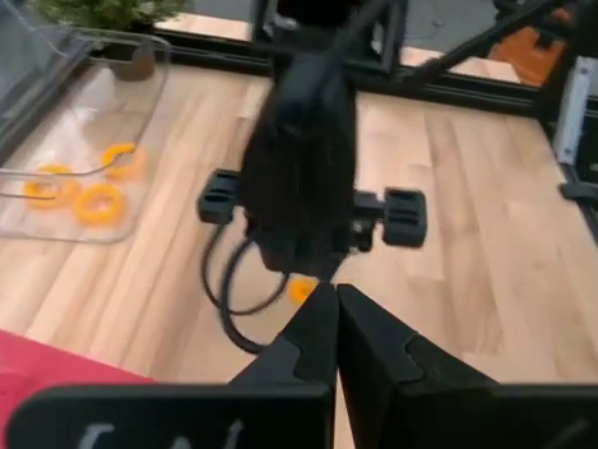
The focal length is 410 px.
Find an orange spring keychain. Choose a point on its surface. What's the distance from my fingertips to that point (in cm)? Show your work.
Where the fingertips would meet: at (337, 305), depth ≈ 11.0 cm
Orange spring keychain: at (101, 199), depth ≈ 46.0 cm
Forward = object depth - fingertip depth = 46.0 - 11.0 = 35.0 cm
Right of the fingertips ≈ -23.2 cm
Down from the fingertips ≈ -5.7 cm
Distance = sqrt(forward^2 + right^2 + down^2) = sqrt(35.0^2 + (-23.2)^2 + (-5.7)^2) = 42.4 cm
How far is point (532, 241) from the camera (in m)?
0.49
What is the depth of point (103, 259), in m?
0.41
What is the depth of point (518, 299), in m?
0.44
